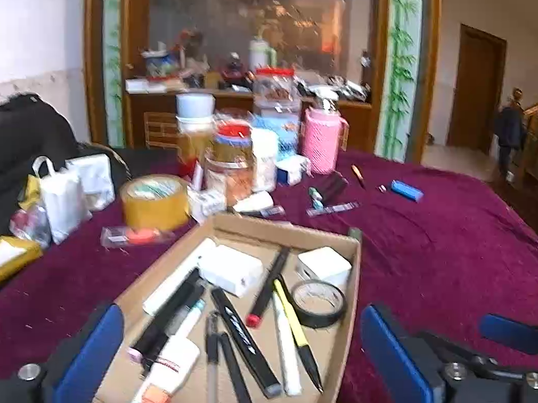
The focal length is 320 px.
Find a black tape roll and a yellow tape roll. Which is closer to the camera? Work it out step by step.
Black tape roll: pixel (331, 296), depth ≈ 32.4 cm
Yellow tape roll: pixel (154, 201), depth ≈ 45.1 cm
Depths: 32.4 < 45.1
Answer: black tape roll
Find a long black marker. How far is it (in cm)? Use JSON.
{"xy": [257, 363], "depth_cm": 24.3}
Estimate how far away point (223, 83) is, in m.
1.403
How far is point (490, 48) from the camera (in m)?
3.301
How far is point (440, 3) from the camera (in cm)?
97.9
